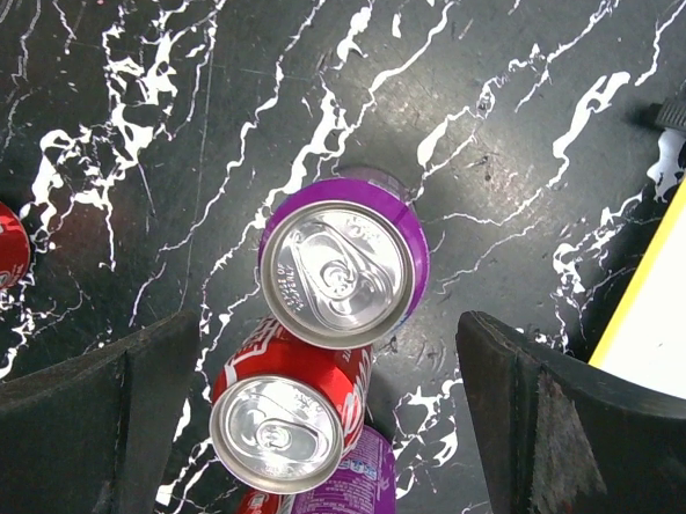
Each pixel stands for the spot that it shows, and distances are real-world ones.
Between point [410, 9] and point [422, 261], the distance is 0.15 metres.
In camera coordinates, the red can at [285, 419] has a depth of 0.18 metres.
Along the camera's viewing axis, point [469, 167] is 0.25 metres out.
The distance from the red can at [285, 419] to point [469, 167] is 0.17 metres.
